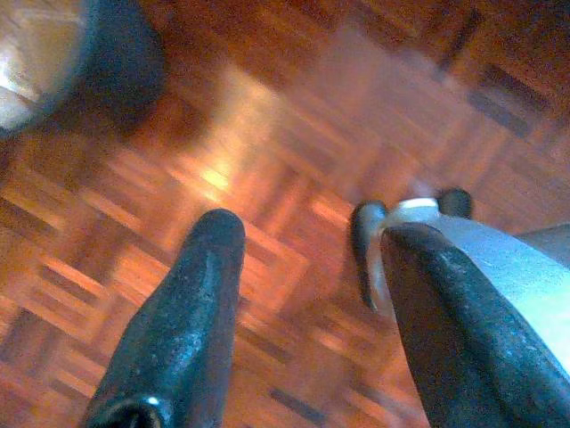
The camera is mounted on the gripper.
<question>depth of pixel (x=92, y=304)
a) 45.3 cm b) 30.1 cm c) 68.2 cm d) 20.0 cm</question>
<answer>c) 68.2 cm</answer>
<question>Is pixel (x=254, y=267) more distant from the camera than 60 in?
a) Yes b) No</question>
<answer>b) No</answer>
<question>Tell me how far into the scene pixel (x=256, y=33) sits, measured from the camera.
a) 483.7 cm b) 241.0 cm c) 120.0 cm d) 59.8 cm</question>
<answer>d) 59.8 cm</answer>
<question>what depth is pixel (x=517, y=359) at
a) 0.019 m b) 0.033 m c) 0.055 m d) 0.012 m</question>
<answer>c) 0.055 m</answer>
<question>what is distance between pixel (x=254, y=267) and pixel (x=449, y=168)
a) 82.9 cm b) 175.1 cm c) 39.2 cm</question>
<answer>c) 39.2 cm</answer>
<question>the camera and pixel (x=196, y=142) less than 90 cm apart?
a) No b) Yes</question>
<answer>b) Yes</answer>
